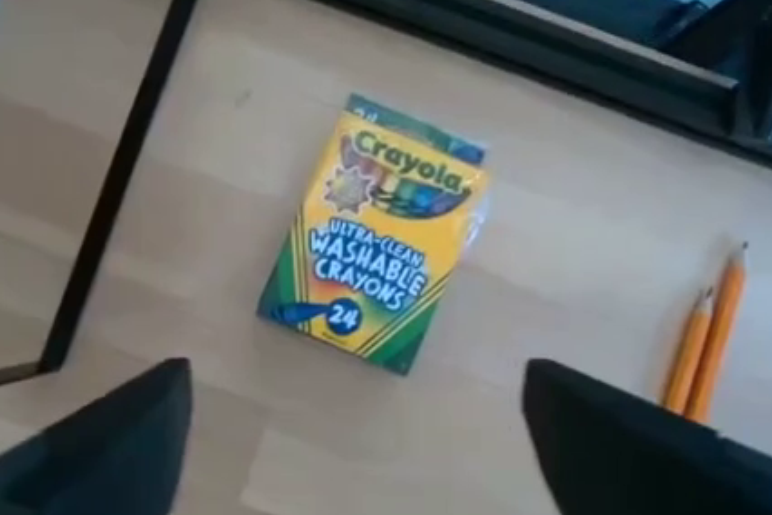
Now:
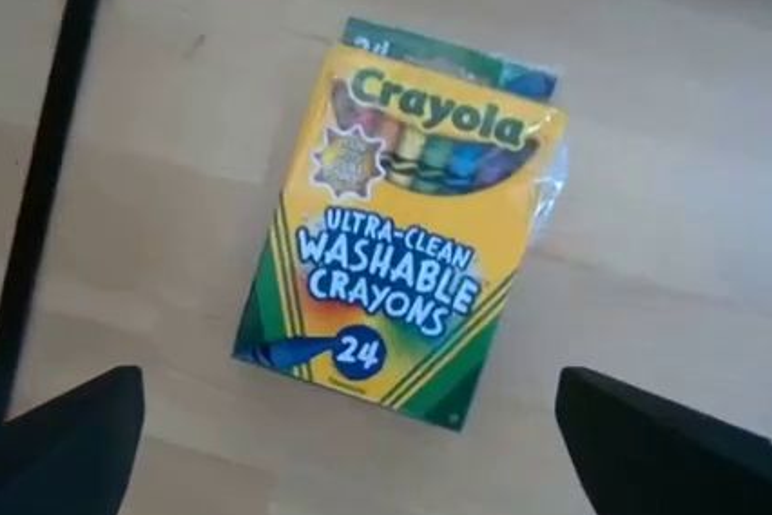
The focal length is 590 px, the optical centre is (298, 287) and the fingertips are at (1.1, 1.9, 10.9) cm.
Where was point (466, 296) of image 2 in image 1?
[417, 285]
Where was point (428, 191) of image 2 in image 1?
[398, 214]
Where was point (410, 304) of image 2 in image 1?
[381, 287]
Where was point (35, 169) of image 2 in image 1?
[114, 170]
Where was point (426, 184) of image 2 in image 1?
[397, 209]
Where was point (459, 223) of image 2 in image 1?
[416, 237]
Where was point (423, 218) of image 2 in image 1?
[393, 231]
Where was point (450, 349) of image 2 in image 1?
[404, 319]
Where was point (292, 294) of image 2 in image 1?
[302, 273]
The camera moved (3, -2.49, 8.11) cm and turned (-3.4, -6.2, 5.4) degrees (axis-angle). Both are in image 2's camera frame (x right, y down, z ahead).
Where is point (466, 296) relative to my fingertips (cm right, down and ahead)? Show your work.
Match in image 1: (417, 285)
Lens distortion: small
Without the rotation = (417, 285) rotated by (3.4, 6.2, -5.4) degrees = (483, 235)
Parallax in y = 235 - 296 = -61 px
Pixels from centre = 235 - 287 = -52 px
Depth = (focal length × move down - pixels from centre × move ahead) / parallax = (590 × (-2.49) - (-52) × 8.11) / (-61) = (-1469.1 - (-421.72)) / (-61) = -1047.38 / (-61) = 17.2 cm
Right of the camera = (x - centre x) × depth / focal length = (466 - 298) × 17.2 / 590 = 4.9 cm
Down from the camera = (y - centre y) × depth / focal length = (296 - 287) × 17.2 / 590 = 0.3 cm
From the fingertips = (right, down, depth) - fingertips = (4.9, 0.3, 17.2) - (1.1, 1.9, 10.9) = (3.8, -1.6, 6.3) cm
Between the fingers? no
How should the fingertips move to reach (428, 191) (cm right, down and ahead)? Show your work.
Match in image 1: (398, 214)
Lens distortion: small
Without the rotation = (398, 214) rotated by (3.4, 6.2, -5.4) degrees = (457, 163)
Parallax in x = 457 - 428 = 29 px
Pixels from centre = 457 - 298 = 159 px
Depth = (focal length × move right - pixels from centre × move ahead) / parallax = (590 × 3 - 159 × 8.11) / 29 = (1770 - 1289.49) / 29 = 480.51 / 29 = 16.6 cm
Right of the camera = (x - centre x) × depth / focal length = (428 - 298) × 16.6 / 590 = 3.7 cm
Down from the camera = (y - centre y) × depth / focal length = (191 - 287) × 16.6 / 590 = -2.7 cm
From the fingertips = (right, down, depth) - fingertips = (3.7, -2.7, 16.6) - (1.1, 1.9, 10.9) = (2.6, -4.6, 5.7) cm
Between the fingers? no
